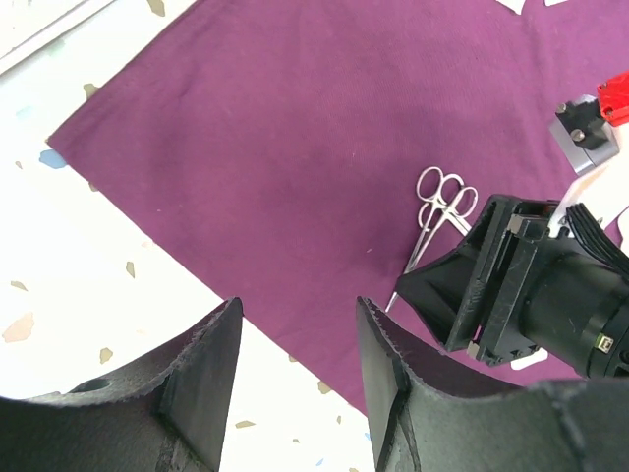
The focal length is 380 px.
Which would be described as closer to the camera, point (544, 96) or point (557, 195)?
point (544, 96)

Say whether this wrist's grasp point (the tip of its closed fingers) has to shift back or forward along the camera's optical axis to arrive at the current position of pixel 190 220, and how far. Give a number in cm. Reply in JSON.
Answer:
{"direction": "forward", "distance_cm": 9.3}

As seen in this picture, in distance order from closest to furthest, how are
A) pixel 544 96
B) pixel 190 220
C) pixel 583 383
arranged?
pixel 583 383, pixel 190 220, pixel 544 96

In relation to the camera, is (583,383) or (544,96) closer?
(583,383)

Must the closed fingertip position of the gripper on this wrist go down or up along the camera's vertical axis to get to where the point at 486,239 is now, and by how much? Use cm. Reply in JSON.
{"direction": "up", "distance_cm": 2.4}

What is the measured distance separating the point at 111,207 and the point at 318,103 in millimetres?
144

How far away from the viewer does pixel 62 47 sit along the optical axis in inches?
7.50

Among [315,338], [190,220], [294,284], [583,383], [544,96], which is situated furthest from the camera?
[544,96]

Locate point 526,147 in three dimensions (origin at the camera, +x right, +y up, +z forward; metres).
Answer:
(0.185, 0.082, 0.342)

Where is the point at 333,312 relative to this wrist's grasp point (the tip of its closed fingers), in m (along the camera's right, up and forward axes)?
(0.018, -0.034, 0.159)

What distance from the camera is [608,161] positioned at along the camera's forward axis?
0.611ft

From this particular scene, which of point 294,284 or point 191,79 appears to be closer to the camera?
point 191,79

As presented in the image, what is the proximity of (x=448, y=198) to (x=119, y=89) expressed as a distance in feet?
0.82

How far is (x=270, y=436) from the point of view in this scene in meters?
0.32

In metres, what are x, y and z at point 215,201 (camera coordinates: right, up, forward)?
(-0.067, 0.024, 0.244)

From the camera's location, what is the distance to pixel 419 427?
6.3 cm

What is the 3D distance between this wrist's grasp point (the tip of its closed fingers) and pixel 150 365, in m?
0.07

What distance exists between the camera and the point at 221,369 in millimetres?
112

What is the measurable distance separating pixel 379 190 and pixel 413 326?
0.14m

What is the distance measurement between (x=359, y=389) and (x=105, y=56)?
12.21 inches

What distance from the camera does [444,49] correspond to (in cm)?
28.0

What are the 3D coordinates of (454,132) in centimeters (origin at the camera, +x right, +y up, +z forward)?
(10.7, 8.5, 30.5)

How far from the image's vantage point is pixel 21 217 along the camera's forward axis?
204mm

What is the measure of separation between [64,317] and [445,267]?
24.2 centimetres

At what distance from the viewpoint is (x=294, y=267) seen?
11.07 inches

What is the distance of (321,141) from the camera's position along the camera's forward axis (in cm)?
26.2

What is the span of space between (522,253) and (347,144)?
13.4 centimetres
